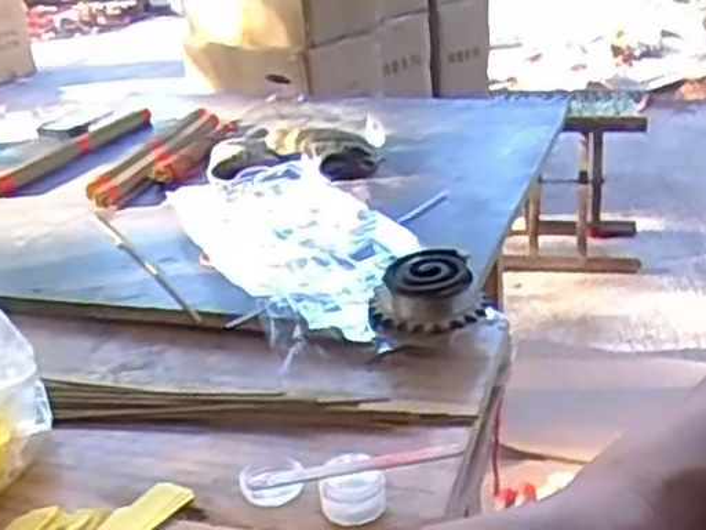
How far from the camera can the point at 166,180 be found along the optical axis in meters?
1.030

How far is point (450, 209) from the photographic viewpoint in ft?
2.960

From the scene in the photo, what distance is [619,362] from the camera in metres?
1.418

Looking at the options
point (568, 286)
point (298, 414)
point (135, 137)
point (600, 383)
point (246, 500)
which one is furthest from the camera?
point (568, 286)

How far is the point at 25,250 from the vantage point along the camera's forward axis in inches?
34.60

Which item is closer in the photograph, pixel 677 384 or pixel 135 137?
pixel 135 137

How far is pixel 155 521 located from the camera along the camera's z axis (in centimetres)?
53.1

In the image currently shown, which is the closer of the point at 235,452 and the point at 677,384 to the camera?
the point at 235,452

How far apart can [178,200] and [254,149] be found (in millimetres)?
129

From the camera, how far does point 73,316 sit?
77.2 centimetres

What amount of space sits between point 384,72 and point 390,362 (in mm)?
1540

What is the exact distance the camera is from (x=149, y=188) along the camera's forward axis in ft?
3.298

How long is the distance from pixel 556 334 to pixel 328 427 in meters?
1.004

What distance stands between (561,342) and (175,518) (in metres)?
1.062

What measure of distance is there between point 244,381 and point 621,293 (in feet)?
3.784

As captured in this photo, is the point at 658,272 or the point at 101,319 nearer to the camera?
the point at 101,319

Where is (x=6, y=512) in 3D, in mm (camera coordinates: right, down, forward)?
(-204, 146, 550)

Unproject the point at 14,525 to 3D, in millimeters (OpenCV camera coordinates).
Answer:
(-194, 149, 535)

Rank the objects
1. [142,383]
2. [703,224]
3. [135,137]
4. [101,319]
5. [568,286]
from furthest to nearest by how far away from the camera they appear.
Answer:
[703,224] > [568,286] > [135,137] > [101,319] > [142,383]

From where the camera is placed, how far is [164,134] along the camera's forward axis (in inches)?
46.76

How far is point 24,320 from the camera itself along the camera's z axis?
768mm

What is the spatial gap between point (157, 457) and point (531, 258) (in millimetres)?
1260

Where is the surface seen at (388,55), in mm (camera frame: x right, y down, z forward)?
(80, -474, 2109)
